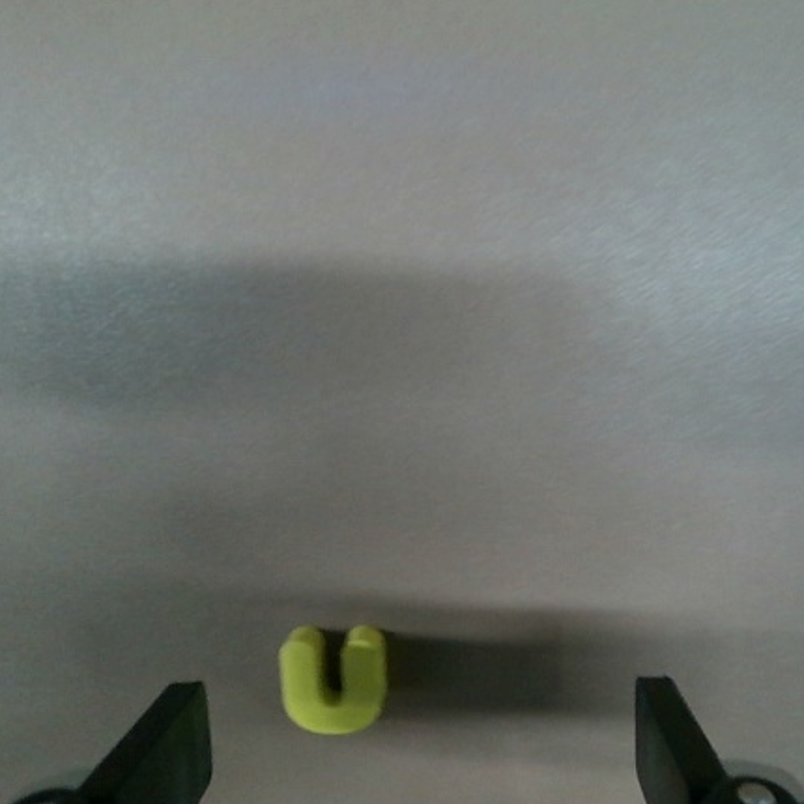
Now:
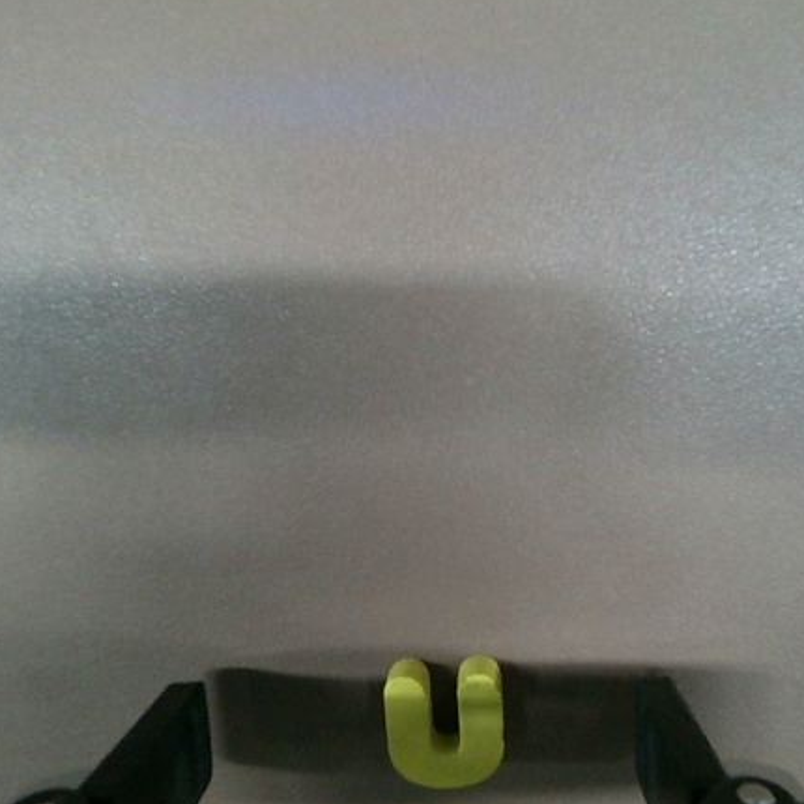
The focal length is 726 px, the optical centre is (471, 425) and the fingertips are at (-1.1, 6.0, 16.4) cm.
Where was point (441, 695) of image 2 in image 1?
[334, 658]
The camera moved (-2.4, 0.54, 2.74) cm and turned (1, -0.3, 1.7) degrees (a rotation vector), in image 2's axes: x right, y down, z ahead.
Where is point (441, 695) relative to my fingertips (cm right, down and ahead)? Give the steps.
Same point in image 1: (334, 658)
Lens distortion: small
Corrected for the turn = (334, 658) rotated by (-1, 0.3, -1.7) degrees = (344, 676)
Shift in x = 344 - 441 = -97 px
Pixels from centre = 344 - 471 = -127 px
Depth = (focal length * move right - pixels from centre * move ahead) / shift = (726 * (-2.4) - (-127) * 2.74) / (-97) = (-1742.4 - (-347.98)) / (-97) = -1394.42 / (-97) = 14.4 cm
Right of the camera = (x - centre x) * depth / focal length = (441 - 471) * 14.4 / 726 = -0.6 cm
Down from the camera = (y - centre y) * depth / focal length = (695 - 425) * 14.4 / 726 = 5.4 cm
From the fingertips = (right, down, depth) - fingertips = (-0.6, 5.4, 14.4) - (-1.1, 6.0, 16.4) = (0.5, -0.6, -2.0) cm
Between the fingers? yes
